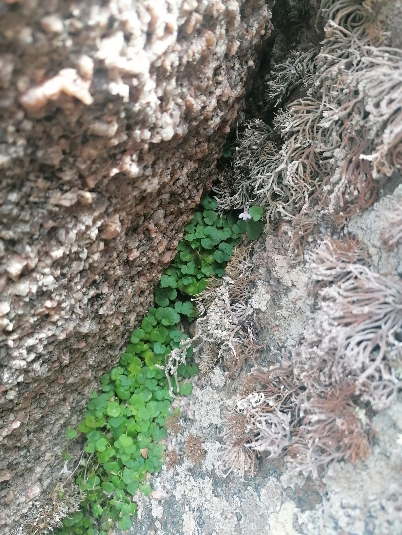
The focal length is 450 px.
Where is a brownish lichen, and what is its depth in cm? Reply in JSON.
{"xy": [194, 449], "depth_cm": 27.3}
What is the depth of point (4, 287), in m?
0.198
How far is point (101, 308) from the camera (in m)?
0.249
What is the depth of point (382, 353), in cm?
19.0
